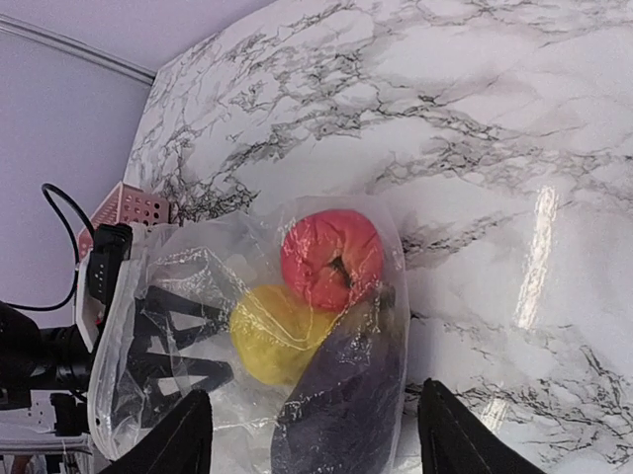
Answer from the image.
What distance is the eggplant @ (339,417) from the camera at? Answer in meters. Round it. The eggplant @ (339,417) sits about 0.16 m away.
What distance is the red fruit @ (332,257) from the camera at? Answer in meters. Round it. The red fruit @ (332,257) sits about 0.19 m away.
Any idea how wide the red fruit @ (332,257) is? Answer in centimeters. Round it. Just about 6 cm.
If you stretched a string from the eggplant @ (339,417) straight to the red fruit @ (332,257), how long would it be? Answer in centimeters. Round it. approx 9 cm
